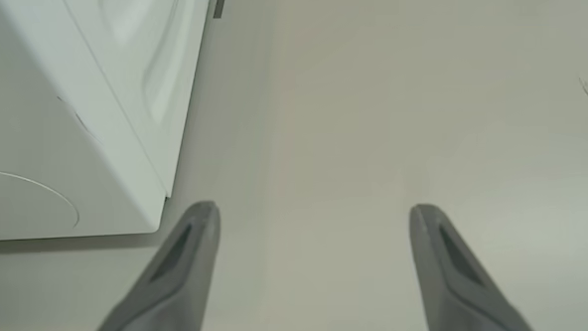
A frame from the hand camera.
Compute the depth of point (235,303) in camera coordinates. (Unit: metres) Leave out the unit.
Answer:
0.440
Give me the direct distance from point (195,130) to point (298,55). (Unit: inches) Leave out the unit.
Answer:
6.9
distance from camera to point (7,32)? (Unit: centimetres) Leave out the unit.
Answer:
27.2
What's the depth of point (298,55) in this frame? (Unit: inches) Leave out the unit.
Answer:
25.2
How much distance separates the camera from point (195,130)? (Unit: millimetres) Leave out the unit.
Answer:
574
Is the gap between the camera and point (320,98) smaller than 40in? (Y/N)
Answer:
Y
